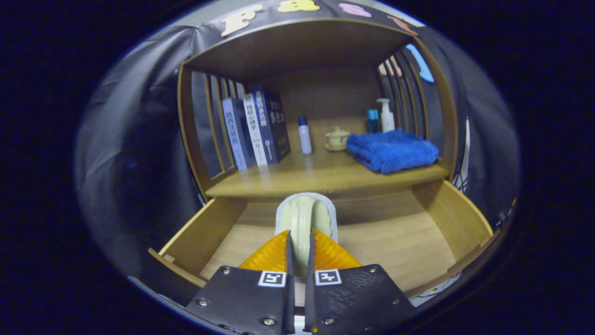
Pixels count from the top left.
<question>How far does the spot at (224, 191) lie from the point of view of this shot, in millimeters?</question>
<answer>292 millimeters</answer>
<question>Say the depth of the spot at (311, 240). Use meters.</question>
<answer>0.121 meters</answer>
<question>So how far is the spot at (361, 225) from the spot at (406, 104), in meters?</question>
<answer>0.401 meters</answer>
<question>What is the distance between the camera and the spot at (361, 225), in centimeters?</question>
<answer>29.1 centimeters</answer>
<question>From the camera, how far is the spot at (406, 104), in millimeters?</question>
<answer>318 millimeters</answer>
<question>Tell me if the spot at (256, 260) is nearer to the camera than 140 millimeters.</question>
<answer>yes</answer>
